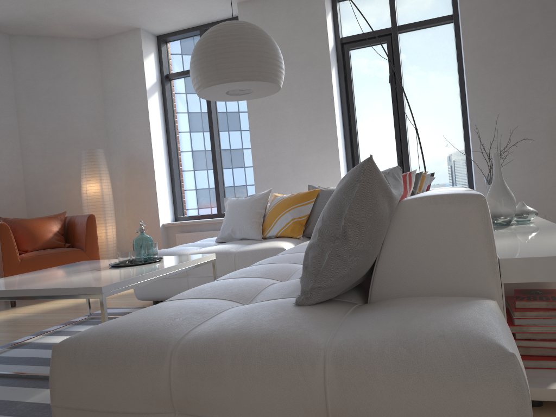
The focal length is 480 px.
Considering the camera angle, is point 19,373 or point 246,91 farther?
point 246,91

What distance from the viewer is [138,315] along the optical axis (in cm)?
151

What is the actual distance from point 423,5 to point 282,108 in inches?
73.7

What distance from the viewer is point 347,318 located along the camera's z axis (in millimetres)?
1295

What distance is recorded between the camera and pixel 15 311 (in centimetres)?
424

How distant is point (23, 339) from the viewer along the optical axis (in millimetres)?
3135

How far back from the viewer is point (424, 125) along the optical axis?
5.23 meters

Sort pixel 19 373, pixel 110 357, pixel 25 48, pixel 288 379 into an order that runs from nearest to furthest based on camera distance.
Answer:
pixel 288 379
pixel 110 357
pixel 19 373
pixel 25 48

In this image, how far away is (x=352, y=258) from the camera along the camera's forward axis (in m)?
1.42

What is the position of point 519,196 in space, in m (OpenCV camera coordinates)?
(2.27, -0.11, 4.53)

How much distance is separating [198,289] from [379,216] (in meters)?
0.86

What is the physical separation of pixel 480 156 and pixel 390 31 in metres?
1.72

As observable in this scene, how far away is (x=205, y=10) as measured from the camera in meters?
5.51

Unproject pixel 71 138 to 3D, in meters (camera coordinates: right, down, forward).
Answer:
(-2.54, -0.87, 5.93)

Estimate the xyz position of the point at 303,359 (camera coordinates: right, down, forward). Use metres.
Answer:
(0.06, 0.35, 1.13)

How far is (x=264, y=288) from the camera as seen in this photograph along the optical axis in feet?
6.11

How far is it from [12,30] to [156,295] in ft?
12.7

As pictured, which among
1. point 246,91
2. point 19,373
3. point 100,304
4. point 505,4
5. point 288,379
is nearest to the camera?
point 288,379

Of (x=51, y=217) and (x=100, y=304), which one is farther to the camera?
(x=51, y=217)

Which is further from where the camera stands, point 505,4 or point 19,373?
point 505,4

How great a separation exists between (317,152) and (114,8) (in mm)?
2715

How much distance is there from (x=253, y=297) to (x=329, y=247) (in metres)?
0.47

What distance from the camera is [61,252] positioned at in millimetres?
4712
